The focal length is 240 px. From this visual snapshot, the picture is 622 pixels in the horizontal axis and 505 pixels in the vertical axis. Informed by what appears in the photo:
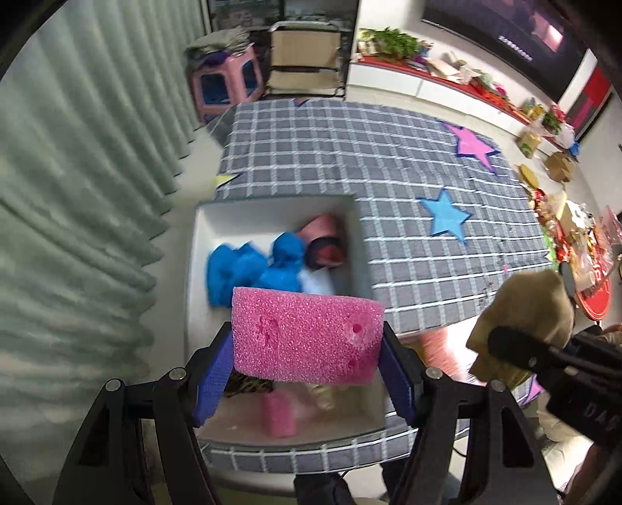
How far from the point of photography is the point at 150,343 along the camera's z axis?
0.781 m

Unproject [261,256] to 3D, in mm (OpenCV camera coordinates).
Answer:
(-53, -9, 284)

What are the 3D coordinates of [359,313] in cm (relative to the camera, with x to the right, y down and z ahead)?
(2.4, 2.1, 10.1)

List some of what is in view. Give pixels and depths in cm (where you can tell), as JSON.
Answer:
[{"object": "white box", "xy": [202, 217], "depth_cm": 28.6}, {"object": "pink sponge block", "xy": [305, 338], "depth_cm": 10.0}, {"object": "crumpled blue cloth", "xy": [241, 267], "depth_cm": 26.7}, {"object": "pale green curtain", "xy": [78, 194]}]

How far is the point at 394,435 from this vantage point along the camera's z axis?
0.836 ft

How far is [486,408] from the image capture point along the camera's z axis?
53mm

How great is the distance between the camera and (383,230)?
0.378 metres

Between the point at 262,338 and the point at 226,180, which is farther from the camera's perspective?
the point at 226,180

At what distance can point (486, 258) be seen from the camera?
369mm

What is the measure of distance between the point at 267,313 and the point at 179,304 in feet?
2.985

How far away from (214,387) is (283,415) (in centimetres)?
17.9

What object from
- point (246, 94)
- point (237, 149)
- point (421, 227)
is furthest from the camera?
point (246, 94)

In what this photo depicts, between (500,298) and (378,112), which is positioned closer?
(500,298)

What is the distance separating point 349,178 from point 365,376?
37.7 cm

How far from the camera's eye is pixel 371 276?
24.6cm

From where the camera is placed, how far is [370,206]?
39.2 cm

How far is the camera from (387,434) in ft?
0.840

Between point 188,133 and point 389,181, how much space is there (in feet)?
3.984
